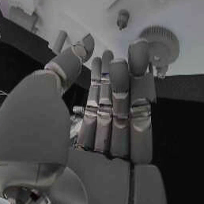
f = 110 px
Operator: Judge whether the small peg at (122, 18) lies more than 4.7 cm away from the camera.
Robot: yes
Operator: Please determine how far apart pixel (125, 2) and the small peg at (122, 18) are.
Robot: about 1.6 cm
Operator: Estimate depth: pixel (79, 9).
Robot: about 12.7 cm
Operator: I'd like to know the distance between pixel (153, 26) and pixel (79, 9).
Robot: about 10.3 cm
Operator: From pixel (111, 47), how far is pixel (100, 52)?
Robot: about 2.7 cm
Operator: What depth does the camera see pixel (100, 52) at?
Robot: about 21.5 cm
